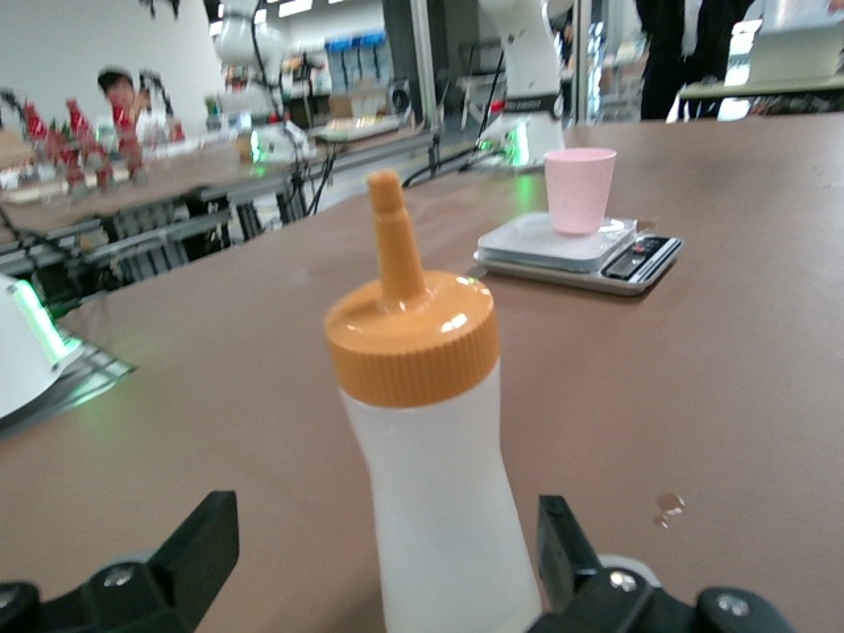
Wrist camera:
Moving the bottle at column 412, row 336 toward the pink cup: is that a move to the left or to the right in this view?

right

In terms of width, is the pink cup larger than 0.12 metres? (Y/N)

N

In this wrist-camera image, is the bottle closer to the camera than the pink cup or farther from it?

closer

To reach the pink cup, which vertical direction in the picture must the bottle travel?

up

